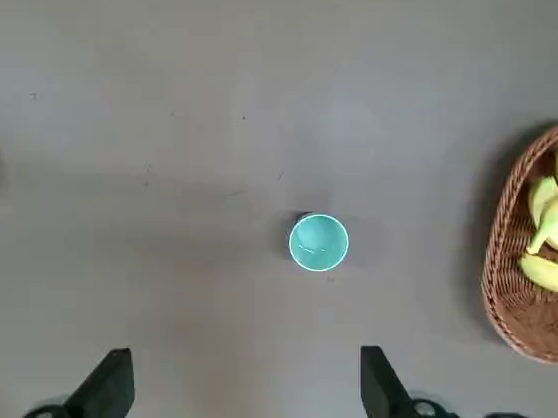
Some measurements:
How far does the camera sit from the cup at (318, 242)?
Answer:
56.6 centimeters
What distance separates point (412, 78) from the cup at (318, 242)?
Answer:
27.1 centimeters
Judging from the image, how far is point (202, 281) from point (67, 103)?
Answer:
33.3 centimeters
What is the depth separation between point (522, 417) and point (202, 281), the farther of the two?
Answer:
51.0 centimeters
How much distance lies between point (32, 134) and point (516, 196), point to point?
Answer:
69.7 centimeters
